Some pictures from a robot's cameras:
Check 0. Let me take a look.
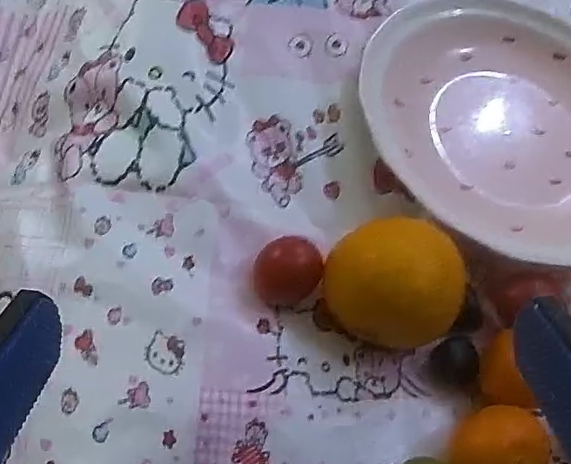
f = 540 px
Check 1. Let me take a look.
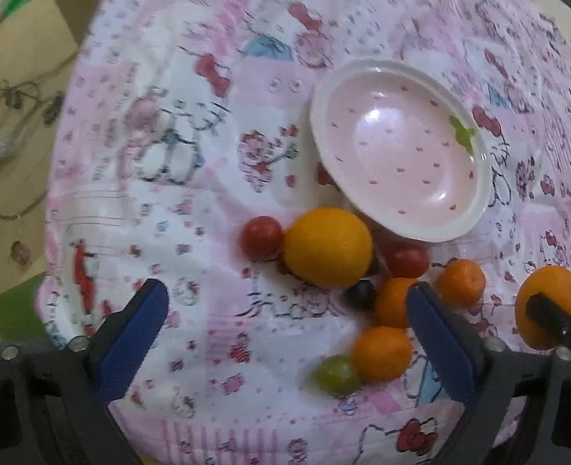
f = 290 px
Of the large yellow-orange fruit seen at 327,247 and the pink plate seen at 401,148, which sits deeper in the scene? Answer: The pink plate
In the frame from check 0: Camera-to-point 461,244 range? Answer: 10.6 in
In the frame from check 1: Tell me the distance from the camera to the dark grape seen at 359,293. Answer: 8.2 in
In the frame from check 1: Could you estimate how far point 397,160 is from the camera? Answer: 10.0 in
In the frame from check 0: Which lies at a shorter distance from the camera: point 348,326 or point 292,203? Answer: Point 348,326
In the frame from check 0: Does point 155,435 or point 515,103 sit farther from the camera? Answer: Point 515,103
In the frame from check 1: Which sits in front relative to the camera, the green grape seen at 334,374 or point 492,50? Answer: The green grape seen at 334,374
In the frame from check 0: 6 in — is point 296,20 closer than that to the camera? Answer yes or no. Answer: No
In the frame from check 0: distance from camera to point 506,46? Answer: 12.9 in
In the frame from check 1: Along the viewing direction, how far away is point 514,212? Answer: 9.7 in
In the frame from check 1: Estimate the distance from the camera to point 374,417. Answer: 7.0 in
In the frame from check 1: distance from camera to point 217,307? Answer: 7.4 in
